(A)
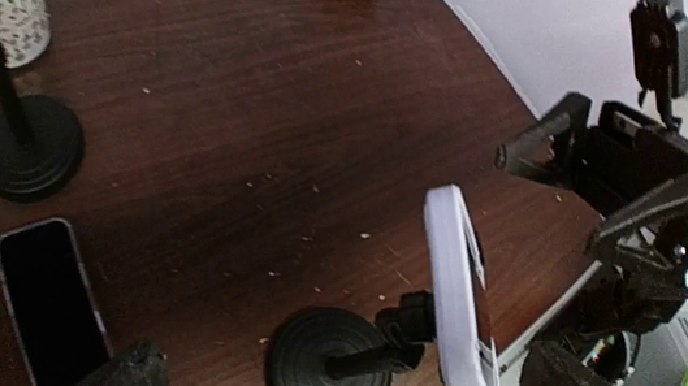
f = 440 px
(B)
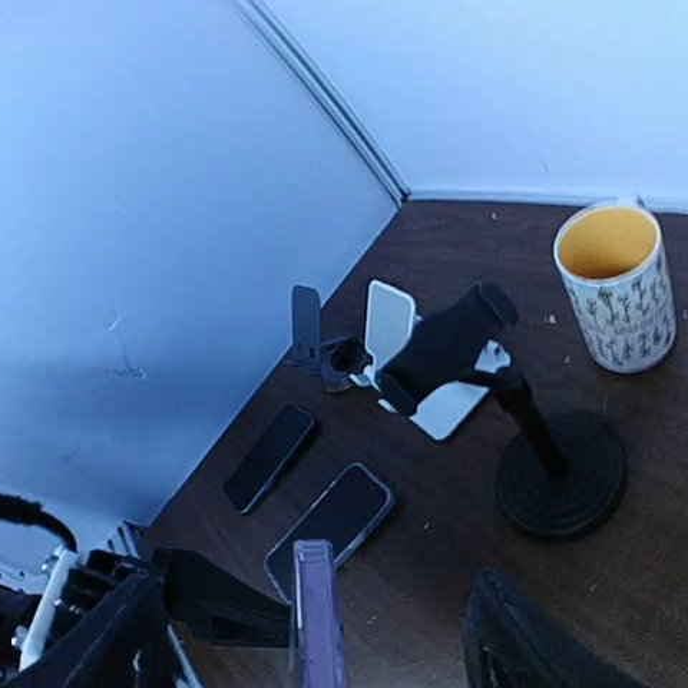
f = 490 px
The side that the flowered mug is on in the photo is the right.
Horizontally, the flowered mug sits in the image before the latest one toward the left.
